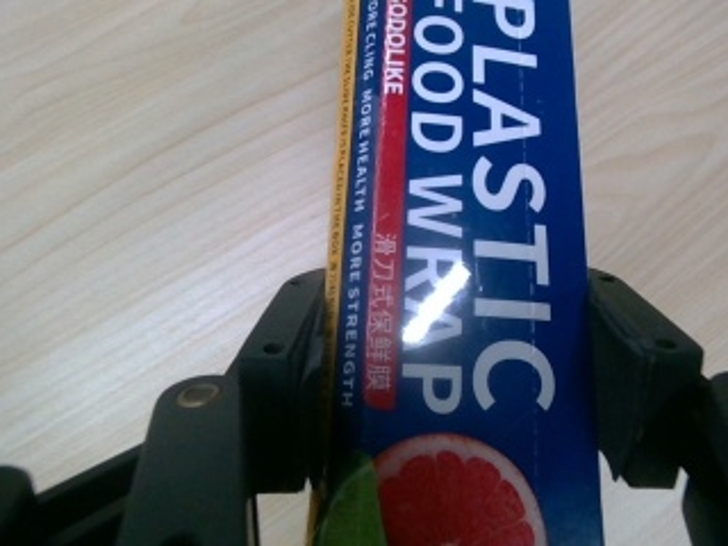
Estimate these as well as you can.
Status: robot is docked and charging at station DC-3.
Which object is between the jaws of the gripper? A blue box of plastic food wrap is between the jaws.
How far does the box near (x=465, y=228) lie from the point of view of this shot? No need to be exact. 9 cm.
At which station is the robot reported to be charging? The robot is charging at station DC-3.
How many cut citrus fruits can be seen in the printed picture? One cut citrus fruit can be seen.
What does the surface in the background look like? It is a pale surface with a wood-grain pattern.
